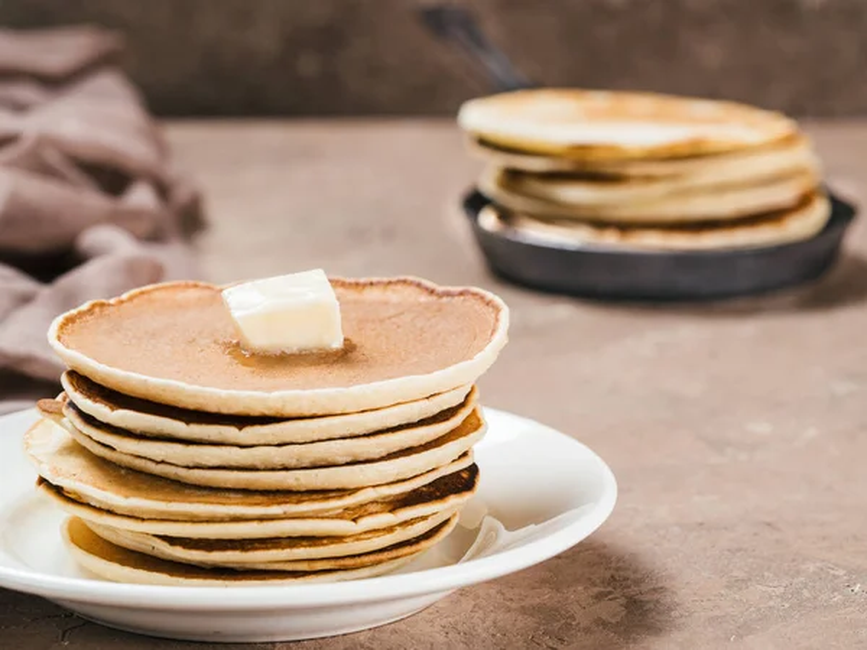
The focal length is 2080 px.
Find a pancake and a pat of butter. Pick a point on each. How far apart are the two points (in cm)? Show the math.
Pancake: at (327, 383), depth ~ 48.1 cm
Pat of butter: at (286, 314), depth ~ 50.3 cm
Difference in the image plane ~ 2.0 cm
Depth difference = 50.3 - 48.1 = 2.2 cm
Total distance = sqrt(difference in the image plane**2 + depth difference**2) = sqrt(2.0**2 + 2.2**2) = 3.0 cm
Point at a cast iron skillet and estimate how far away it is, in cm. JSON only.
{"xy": [620, 260], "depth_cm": 80.4}
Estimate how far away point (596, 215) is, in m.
0.823
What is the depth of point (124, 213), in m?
0.852
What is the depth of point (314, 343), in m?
0.507
